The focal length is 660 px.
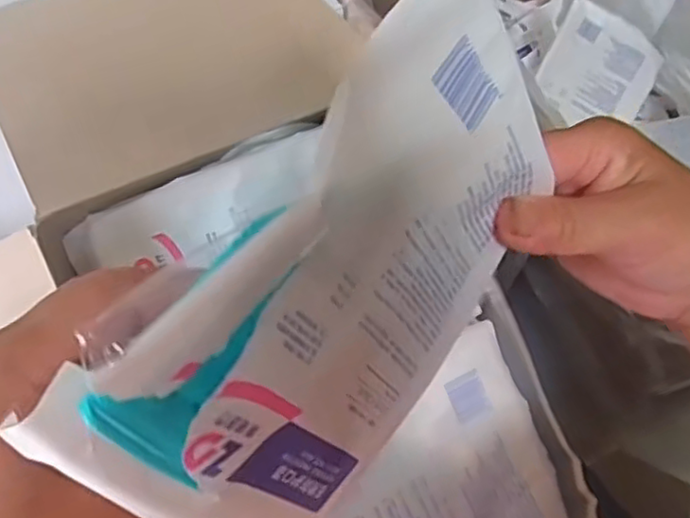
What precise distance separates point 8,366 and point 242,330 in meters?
0.066

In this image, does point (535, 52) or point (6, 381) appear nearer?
point (6, 381)

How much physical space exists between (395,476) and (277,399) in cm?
16.3

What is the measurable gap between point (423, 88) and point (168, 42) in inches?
7.46

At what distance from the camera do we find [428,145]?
193 mm

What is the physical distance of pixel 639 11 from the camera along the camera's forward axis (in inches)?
29.14

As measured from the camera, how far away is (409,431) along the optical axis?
326mm

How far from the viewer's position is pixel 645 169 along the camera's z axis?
0.851 feet

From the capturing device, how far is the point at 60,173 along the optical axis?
30.9cm

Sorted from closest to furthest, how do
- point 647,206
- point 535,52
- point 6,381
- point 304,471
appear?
point 6,381
point 304,471
point 647,206
point 535,52

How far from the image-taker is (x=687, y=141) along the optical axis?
2.264 ft

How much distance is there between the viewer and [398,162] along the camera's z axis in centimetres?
18.6

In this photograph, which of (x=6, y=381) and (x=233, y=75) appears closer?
(x=6, y=381)

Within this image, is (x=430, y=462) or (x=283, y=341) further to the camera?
(x=430, y=462)

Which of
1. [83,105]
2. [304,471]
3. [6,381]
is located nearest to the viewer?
[6,381]

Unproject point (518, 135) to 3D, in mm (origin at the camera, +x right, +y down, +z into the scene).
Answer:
(58, -41, 218)

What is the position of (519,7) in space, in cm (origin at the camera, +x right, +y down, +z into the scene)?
(22.8, -33.0, 84.6)

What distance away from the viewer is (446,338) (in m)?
0.249

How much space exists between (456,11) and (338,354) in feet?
0.348

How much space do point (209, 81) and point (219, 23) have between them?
31mm

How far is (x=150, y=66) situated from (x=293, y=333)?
20.4 cm

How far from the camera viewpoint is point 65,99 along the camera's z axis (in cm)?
31.1

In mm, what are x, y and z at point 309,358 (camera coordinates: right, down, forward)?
(-10, 28, 187)
